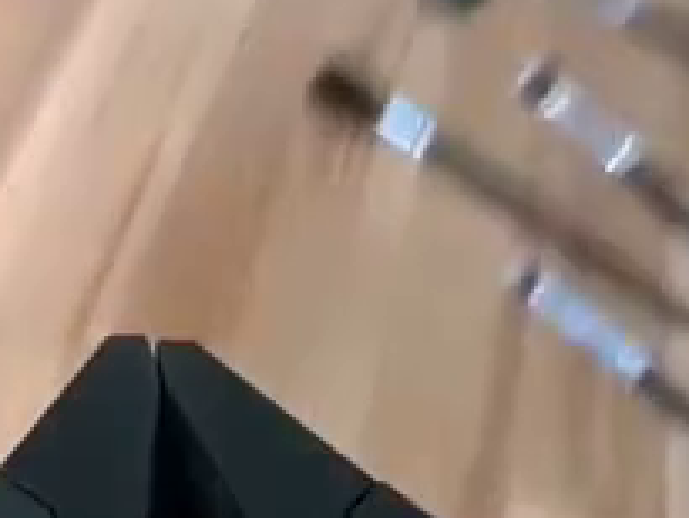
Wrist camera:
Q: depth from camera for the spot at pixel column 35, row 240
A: around 34.5cm
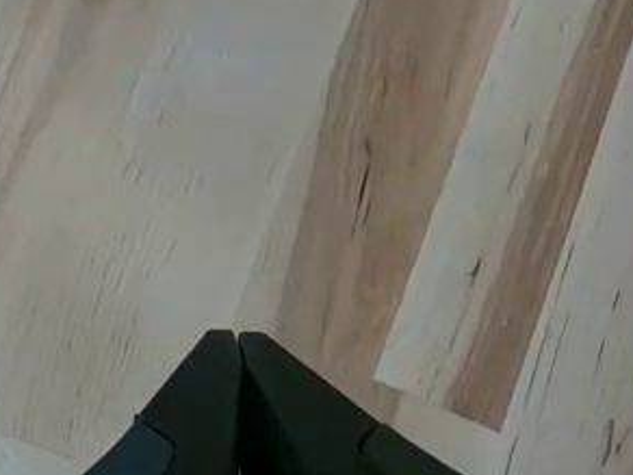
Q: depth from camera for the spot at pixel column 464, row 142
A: around 21.7cm
